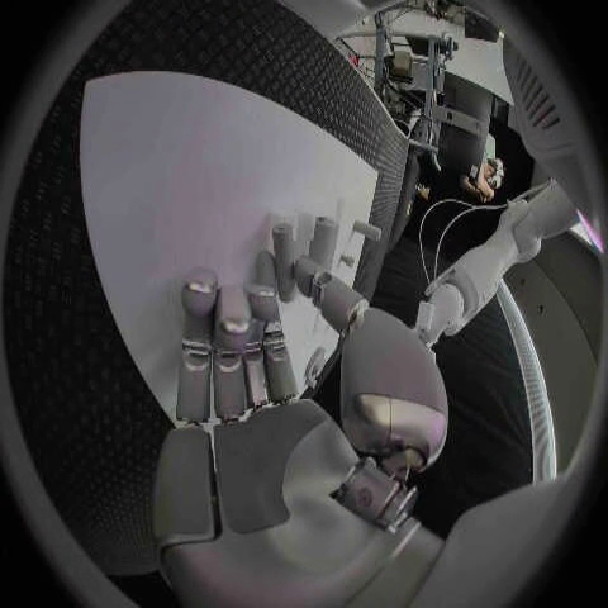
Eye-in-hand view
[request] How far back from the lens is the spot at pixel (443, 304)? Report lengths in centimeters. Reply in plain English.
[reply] In camera coordinates, the spot at pixel (443, 304) has a depth of 28.9 centimeters.
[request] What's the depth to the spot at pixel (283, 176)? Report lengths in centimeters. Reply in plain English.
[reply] The range from the camera to the spot at pixel (283, 176) is 11.6 centimeters.
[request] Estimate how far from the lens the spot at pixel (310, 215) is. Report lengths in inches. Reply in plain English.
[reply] The camera sees the spot at pixel (310, 215) at a depth of 6.2 inches.
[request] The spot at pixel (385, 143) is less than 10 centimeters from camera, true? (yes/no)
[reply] no
